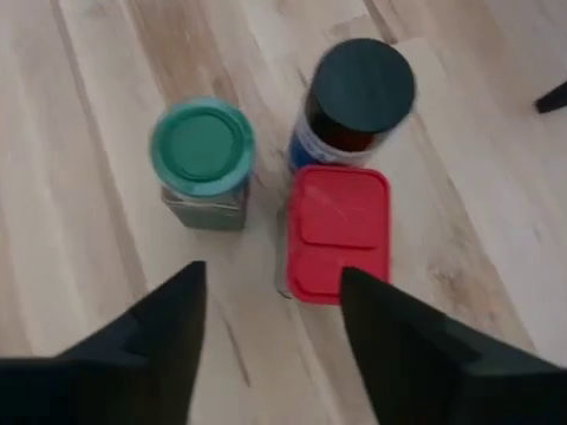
### Say how the jaws should travel, in their own frame, to arrive at the green-lidded jar at (203,135). Use m.
In gripper coordinates, the offset from the fingertips to the green-lidded jar at (203,135) is 0.026 m to the left, 0.030 m up and 0.068 m forward.

